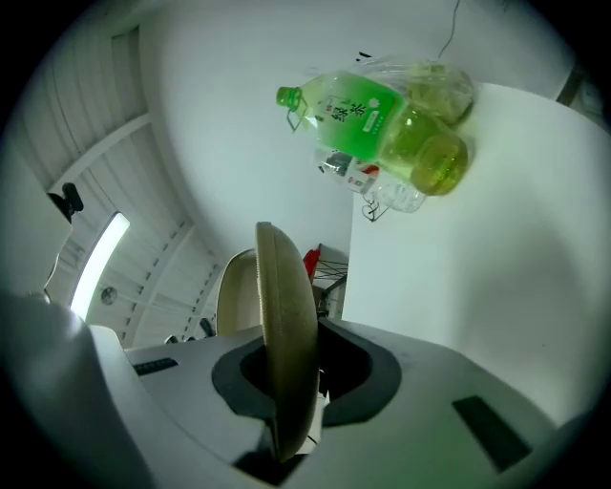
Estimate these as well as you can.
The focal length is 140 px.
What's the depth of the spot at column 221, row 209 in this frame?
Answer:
1.57 m
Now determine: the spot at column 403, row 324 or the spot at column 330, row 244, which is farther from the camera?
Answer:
the spot at column 330, row 244
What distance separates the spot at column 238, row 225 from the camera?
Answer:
1.78 m
